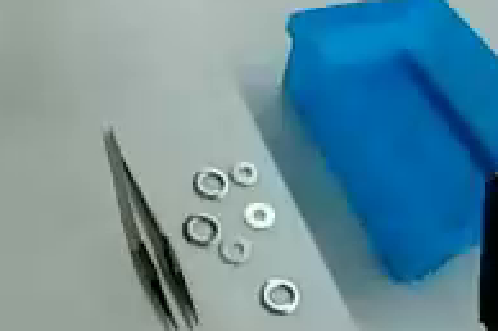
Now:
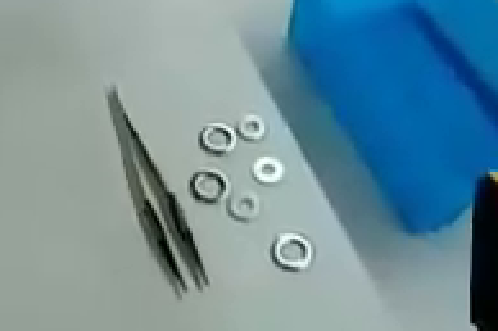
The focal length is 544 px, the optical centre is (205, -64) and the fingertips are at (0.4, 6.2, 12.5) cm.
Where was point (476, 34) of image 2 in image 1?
[468, 88]
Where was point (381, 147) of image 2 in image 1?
[371, 196]
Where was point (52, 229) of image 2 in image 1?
[47, 266]
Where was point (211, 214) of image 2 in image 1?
[203, 257]
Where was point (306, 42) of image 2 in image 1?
[301, 91]
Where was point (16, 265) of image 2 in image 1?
[11, 299]
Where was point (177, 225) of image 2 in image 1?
[169, 266]
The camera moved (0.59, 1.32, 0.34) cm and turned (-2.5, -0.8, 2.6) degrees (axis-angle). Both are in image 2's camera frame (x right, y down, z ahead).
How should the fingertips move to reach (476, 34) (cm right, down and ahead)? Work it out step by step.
Match in image 1: (468, 88)
Lens distortion: too large to triangulate
Estimated depth ~ 31.2 cm
Right of the camera ~ 17.3 cm
Down from the camera ~ 6.3 cm
Offset = (right, down, depth) - fingertips = (17.3, 6.3, 31.2) - (0.4, 6.2, 12.5) = (16.9, 0.1, 18.7) cm
Between the fingers? no
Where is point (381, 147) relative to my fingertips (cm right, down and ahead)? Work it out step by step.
Match in image 1: (371, 196)
Lens distortion: too large to triangulate
Estimated depth ~ 24.1 cm
Right of the camera ~ 8.6 cm
Down from the camera ~ 10.3 cm
Offset = (right, down, depth) - fingertips = (8.6, 10.3, 24.1) - (0.4, 6.2, 12.5) = (8.2, 4.1, 11.6) cm
Between the fingers? no
